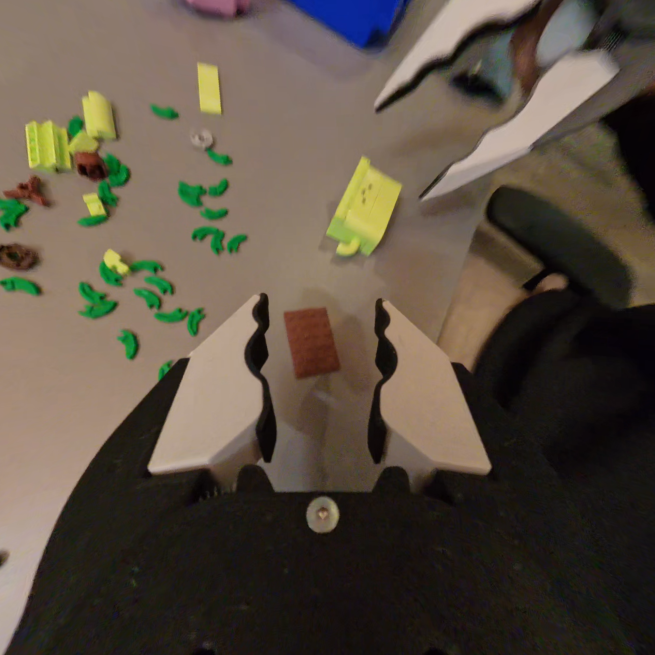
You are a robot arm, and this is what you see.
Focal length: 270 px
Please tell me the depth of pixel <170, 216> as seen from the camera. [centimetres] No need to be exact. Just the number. 20
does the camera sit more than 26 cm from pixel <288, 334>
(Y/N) N.
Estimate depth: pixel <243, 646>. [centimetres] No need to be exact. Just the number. 4
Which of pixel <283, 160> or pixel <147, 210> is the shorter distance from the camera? pixel <147, 210>
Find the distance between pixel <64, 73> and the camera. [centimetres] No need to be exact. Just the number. 20
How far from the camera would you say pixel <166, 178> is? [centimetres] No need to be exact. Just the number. 20
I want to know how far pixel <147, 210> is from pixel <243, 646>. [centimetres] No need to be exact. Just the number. 23
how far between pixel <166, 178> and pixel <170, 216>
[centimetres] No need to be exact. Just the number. 3
